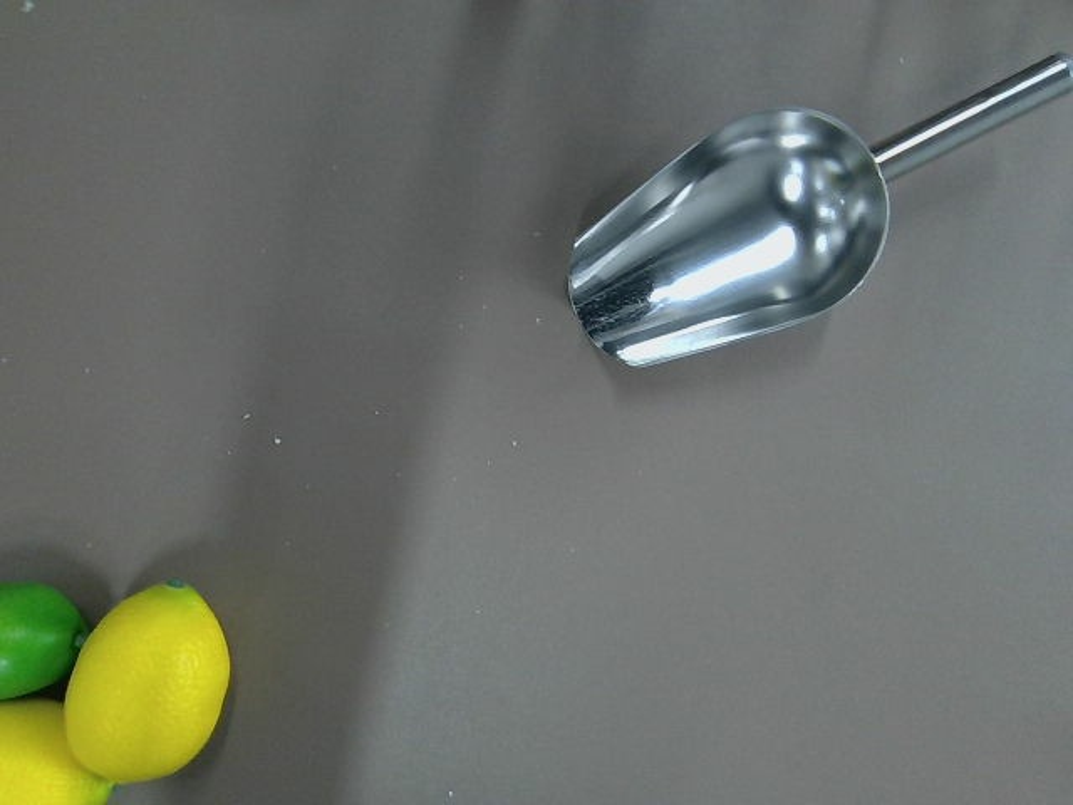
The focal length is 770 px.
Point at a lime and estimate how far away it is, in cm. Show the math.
Location: (36, 639)
Opposite edges: (43, 584), (43, 688)
Size in pixels = 688 − 584 = 104 px
True size ≈ 4.7 cm
Distance = focal length × true size / size in pixels = 770 × 4.7 / 104 = 34.8 cm
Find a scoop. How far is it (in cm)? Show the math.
Location: (738, 237)
Opposite edges: (786, 109), (868, 273)
Size in pixels = √((868 − 786)² + (273 − 109)²) = 183 px
True size ≈ 8.2 cm
Distance = focal length × true size / size in pixels = 770 × 8.2 / 183 = 34.5 cm
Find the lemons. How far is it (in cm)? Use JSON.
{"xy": [148, 680], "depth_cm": 33.3}
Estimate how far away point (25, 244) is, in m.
0.382
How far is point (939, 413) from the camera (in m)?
0.393
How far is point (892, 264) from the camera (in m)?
0.391
